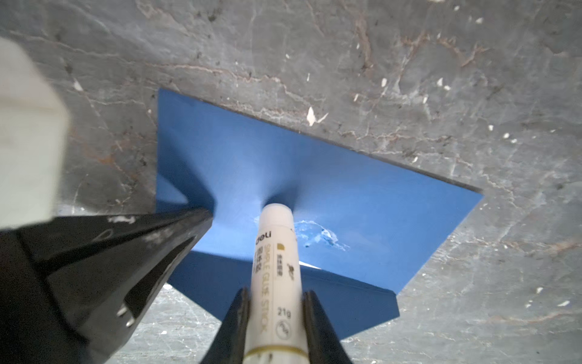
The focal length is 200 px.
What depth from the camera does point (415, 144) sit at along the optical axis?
0.129m

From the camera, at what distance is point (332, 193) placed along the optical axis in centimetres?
14.3

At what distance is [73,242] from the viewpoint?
8.5 centimetres

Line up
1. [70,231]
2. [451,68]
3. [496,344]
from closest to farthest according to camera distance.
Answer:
[70,231] → [451,68] → [496,344]

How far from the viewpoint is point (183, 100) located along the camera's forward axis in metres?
0.113

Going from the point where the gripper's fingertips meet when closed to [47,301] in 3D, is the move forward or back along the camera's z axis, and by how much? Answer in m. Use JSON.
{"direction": "back", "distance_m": 0.023}

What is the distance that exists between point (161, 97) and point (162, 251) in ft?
0.255

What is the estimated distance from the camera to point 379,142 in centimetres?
12.8

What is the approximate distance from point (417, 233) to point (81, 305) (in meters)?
0.202

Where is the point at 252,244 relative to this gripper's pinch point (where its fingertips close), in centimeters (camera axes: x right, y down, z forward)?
(-2.0, -0.5, 6.7)

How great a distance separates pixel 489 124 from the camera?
0.125 m

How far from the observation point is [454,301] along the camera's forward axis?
0.205 meters

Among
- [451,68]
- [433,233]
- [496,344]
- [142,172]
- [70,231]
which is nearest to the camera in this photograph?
[70,231]

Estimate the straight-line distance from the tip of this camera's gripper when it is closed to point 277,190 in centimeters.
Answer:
6.4

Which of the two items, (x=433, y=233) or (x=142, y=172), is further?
(x=433, y=233)

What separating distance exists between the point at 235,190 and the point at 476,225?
19.0 cm

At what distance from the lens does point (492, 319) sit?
222 millimetres

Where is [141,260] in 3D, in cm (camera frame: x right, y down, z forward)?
(-6.3, 3.3, 9.4)

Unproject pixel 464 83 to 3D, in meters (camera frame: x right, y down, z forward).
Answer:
(0.104, -0.052, 0.114)

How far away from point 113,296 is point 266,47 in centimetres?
12.5

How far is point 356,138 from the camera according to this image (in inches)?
4.97

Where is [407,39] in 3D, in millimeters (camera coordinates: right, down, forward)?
(66, -68, 104)

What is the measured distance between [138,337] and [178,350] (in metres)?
0.046

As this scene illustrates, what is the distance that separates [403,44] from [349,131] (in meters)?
0.047

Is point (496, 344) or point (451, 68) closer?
point (451, 68)

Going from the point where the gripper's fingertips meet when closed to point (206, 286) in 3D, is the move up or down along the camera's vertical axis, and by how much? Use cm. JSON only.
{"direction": "down", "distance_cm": 2.2}
